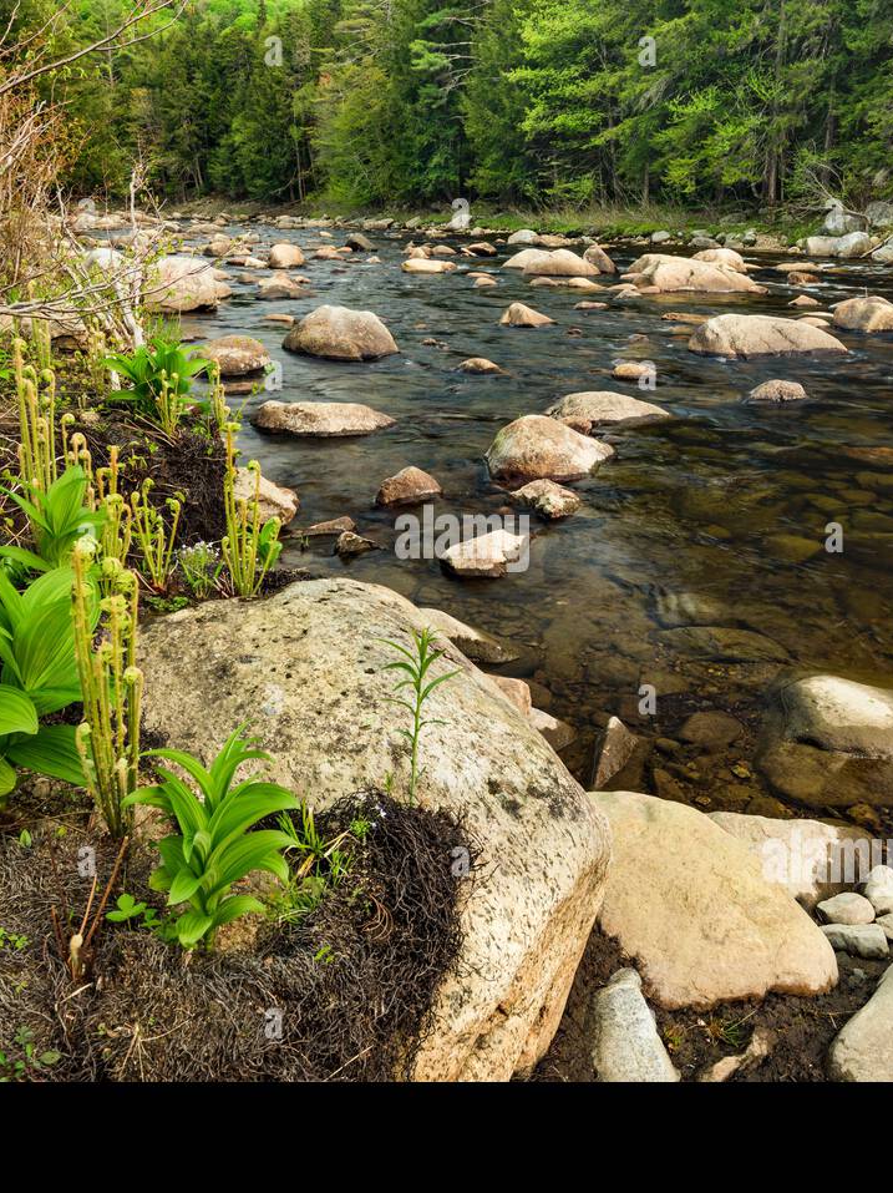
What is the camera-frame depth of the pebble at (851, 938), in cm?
324.0
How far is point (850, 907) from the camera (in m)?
3.42
